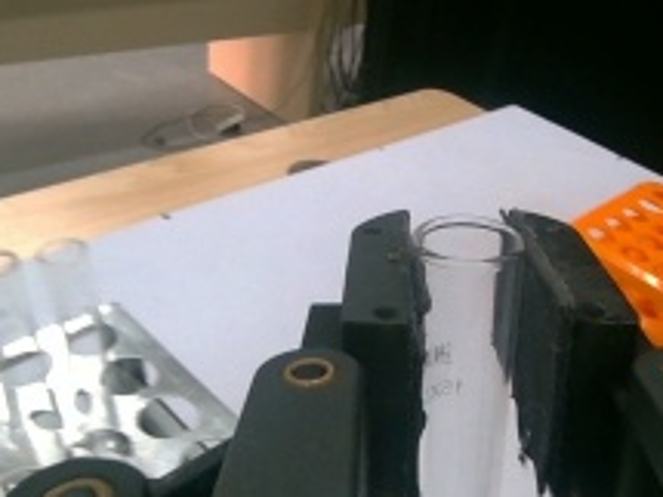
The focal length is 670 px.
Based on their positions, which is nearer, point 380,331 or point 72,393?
point 380,331

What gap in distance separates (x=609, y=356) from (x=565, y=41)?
1363mm

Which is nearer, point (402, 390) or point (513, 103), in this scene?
point (402, 390)

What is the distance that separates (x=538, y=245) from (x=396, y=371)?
0.030 meters

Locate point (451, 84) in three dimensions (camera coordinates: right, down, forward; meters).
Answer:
(0.287, -0.387, 1.574)

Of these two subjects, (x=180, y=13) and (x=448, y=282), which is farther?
(x=180, y=13)

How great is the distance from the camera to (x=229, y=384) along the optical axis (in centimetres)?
33.3

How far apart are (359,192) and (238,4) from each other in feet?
4.724

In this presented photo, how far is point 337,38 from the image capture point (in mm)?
1967

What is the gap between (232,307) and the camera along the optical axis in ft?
1.249

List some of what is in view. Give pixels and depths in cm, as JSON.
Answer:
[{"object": "test tube", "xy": [464, 396], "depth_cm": 9.2}]

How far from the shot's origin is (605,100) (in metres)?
1.253

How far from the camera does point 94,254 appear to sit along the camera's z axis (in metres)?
0.407

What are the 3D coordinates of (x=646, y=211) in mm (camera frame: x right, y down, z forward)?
(208, -25, 425)

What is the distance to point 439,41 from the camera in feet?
5.003

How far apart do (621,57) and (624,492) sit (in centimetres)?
129.1

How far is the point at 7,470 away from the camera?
0.200 metres

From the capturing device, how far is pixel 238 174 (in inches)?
21.48
